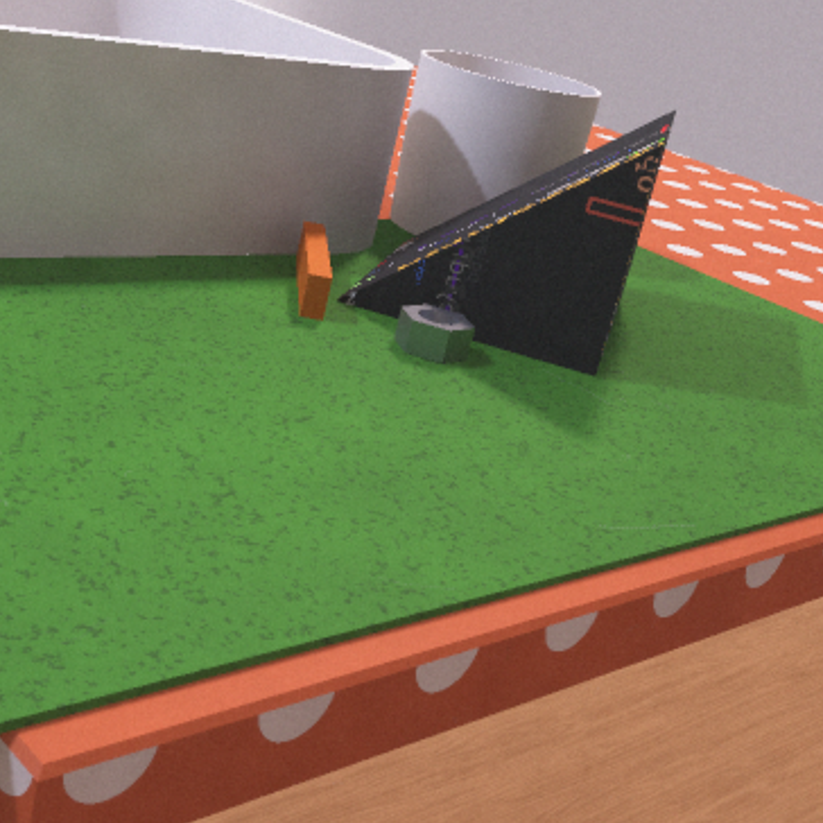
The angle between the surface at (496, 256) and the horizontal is 90 deg.
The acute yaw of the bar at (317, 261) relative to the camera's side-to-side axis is 84 deg.
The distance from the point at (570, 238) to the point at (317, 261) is 10 centimeters.
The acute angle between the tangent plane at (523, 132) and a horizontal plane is 89 deg.
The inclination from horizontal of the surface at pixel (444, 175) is 87 deg.
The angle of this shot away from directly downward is 70 deg.
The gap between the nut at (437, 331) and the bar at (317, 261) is 3 centimeters.
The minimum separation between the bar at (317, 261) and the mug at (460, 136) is 10 centimeters.
